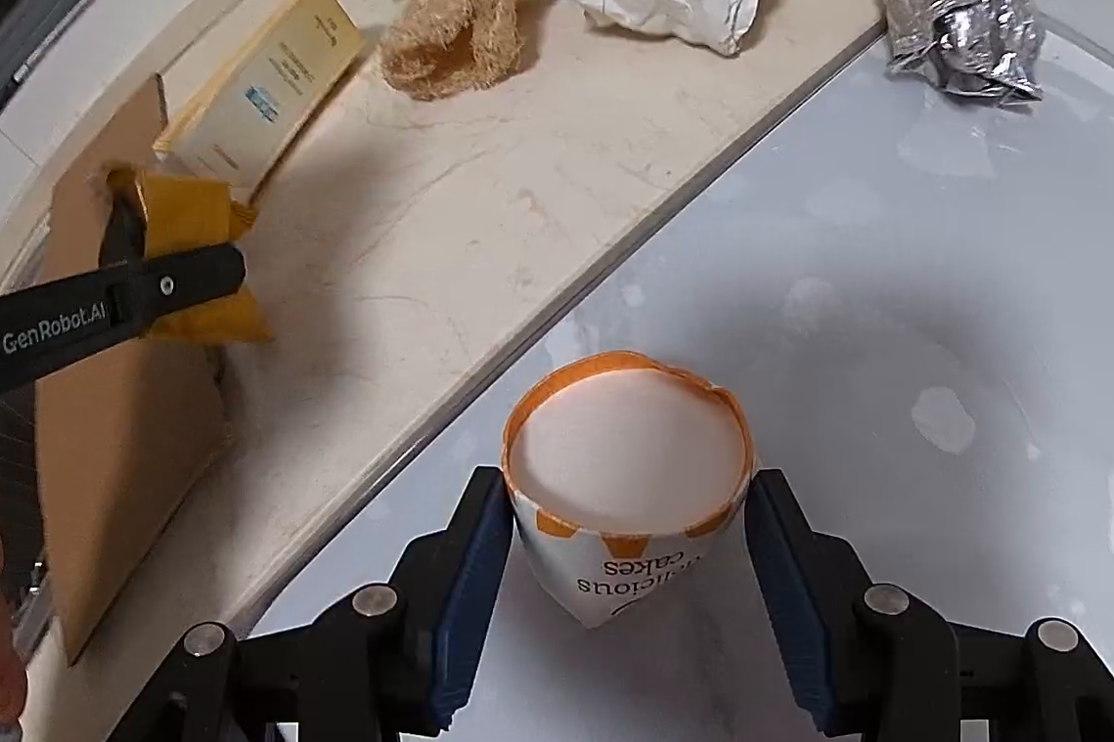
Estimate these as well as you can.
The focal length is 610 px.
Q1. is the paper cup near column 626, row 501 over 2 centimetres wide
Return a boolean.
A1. True

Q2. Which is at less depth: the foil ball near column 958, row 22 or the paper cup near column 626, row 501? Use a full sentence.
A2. Comparing how far the foil ball near column 958, row 22 and the paper cup near column 626, row 501 are from the camera, the nearer is the paper cup.

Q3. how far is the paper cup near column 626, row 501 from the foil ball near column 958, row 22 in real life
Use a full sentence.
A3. The estimated distance from the paper cup near column 626, row 501 to the foil ball near column 958, row 22 is 192 millimetres.

